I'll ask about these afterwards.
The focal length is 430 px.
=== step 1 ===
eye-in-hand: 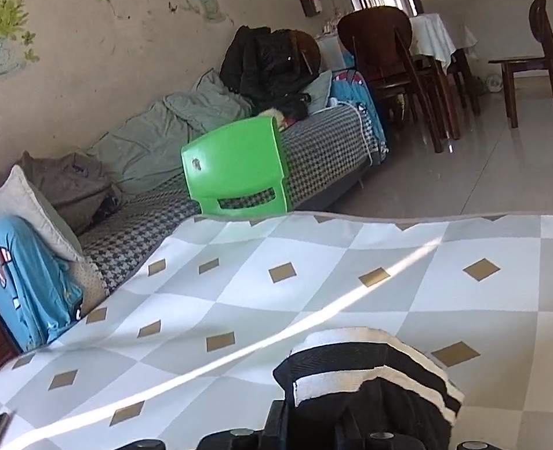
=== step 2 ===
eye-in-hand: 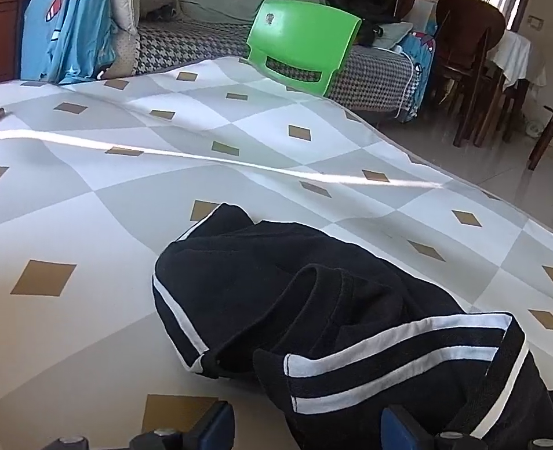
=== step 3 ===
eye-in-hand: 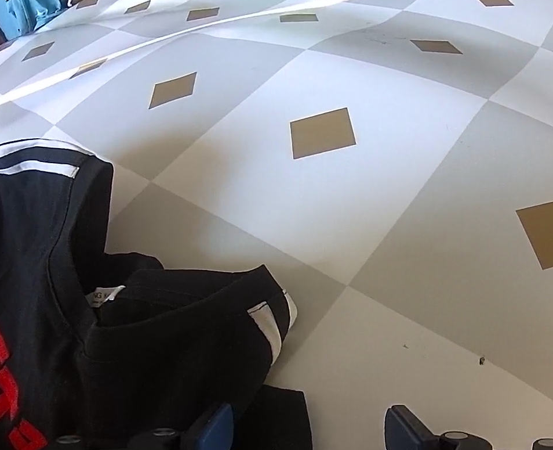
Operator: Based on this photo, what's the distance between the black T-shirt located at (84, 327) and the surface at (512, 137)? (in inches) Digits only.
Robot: 11.2
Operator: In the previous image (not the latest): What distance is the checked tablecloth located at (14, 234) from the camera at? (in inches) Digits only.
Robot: 13.2
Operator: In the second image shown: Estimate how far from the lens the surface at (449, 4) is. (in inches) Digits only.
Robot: 76.7
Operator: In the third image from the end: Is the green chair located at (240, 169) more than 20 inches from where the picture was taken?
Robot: Yes.
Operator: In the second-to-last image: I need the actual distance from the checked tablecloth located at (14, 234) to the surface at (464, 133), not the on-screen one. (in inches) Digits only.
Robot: 90.3
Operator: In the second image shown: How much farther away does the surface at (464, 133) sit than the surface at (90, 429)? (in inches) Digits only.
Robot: 78.0
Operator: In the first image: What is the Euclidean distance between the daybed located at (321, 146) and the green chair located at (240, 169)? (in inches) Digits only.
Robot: 27.2
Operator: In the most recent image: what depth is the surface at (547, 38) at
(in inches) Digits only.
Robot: 15.3
